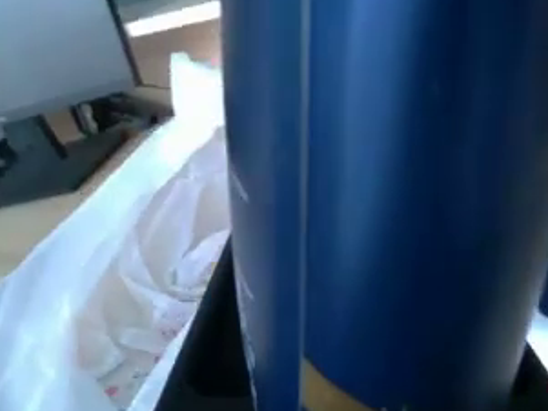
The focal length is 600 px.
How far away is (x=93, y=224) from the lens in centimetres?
49.1

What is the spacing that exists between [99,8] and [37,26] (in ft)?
0.35

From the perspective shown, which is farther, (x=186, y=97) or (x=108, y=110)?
(x=108, y=110)

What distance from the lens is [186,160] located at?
0.51 m

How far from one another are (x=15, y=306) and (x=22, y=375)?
0.05m

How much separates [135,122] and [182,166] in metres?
0.48

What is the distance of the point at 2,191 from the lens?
93.7 cm

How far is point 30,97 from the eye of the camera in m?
0.86

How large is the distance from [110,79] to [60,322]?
0.41 metres

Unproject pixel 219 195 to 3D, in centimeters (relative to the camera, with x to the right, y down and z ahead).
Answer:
(-4.7, -0.8, 52.1)

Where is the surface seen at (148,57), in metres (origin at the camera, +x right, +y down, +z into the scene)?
(-0.188, -0.221, 0.915)

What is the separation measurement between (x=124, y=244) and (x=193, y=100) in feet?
0.47

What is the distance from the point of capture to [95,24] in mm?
766

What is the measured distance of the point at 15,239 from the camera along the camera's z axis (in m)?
0.79

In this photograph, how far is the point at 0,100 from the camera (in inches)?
35.02

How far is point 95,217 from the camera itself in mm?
494

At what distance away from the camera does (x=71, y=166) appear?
2.978 feet

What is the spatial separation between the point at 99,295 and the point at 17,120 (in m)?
0.50

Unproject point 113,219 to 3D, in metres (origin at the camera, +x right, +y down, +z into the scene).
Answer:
(-0.133, 0.012, 0.499)

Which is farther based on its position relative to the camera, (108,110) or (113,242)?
(108,110)
